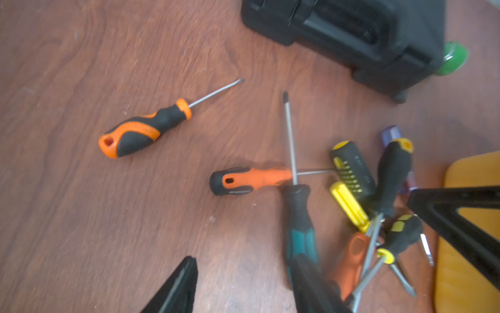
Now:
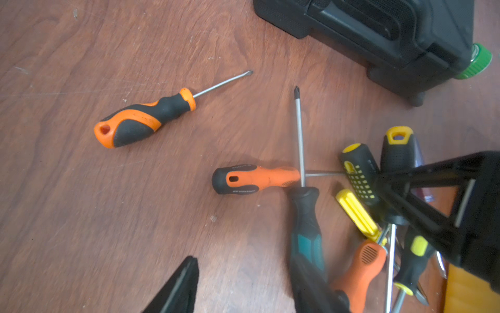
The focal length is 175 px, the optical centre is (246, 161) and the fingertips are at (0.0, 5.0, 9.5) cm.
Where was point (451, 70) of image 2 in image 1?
[428, 69]
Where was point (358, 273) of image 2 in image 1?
[348, 263]
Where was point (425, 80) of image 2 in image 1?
[405, 79]
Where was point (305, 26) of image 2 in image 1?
[291, 34]
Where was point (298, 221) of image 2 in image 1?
[291, 217]
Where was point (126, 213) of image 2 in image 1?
[131, 218]
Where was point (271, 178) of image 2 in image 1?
[265, 178]
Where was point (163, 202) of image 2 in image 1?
[164, 206]
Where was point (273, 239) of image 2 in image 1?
[269, 235]
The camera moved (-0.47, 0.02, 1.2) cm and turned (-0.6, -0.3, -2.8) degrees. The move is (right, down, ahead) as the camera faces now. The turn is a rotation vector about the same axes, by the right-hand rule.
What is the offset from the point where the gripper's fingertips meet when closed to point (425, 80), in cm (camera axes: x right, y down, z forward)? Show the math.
In image 1: (405, 79)
Lens distortion: small
Without the rotation = (405, 79) rotated by (0.6, 0.3, 2.8) degrees = (411, 84)
Disparity in x = 411 − 425 = -14 px
Pixels from centre = 411 − 246 = 165 px
Depth = (focal length × move right − pixels from centre × move ahead) / disparity = (175 × (-0.47) − 165 × 1.2) / (-14) = (-82.25 − 198) / (-14) = -280.25 / (-14) = 20.0 cm
Right of the camera ≈ 20.5 cm
Down from the camera ≈ -8.6 cm
From the fingertips = (right, down, depth) − fingertips = (20.5, -8.6, 20.0) − (0.0, 5.0, 9.5) = (20.5, -13.6, 10.5) cm
Between the fingers? no
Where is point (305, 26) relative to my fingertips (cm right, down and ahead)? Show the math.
In image 1: (291, 34)
Lens distortion: small
Without the rotation = (291, 34) rotated by (0.6, 0.3, 2.8) degrees = (299, 33)
Disparity in y = 33 − 26 = 7 px, too small to triangulate
Estimated depth ≈ 19.1 cm
Right of the camera ≈ 6.5 cm
Down from the camera ≈ -13.8 cm
From the fingertips = (right, down, depth) − fingertips = (6.5, -13.8, 19.1) − (0.0, 5.0, 9.5) = (6.5, -18.8, 9.6) cm
Between the fingers? no
